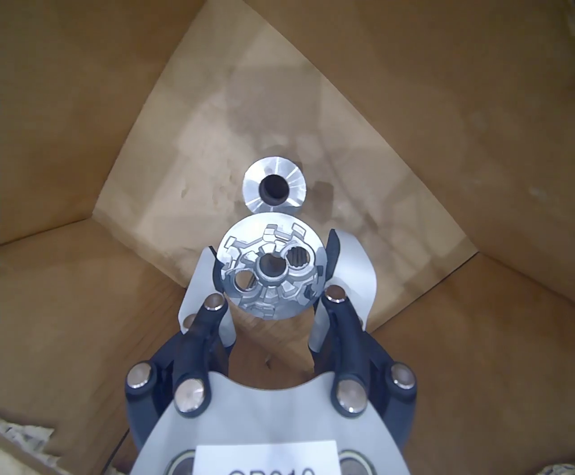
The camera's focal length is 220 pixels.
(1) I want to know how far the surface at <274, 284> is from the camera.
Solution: 10.7 cm
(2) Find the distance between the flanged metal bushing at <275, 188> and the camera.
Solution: 13.9 cm
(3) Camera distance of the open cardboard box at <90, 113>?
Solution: 12.8 cm
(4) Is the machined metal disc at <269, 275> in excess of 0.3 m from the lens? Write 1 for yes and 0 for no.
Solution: 0
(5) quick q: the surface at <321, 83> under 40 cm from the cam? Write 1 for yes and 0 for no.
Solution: 1
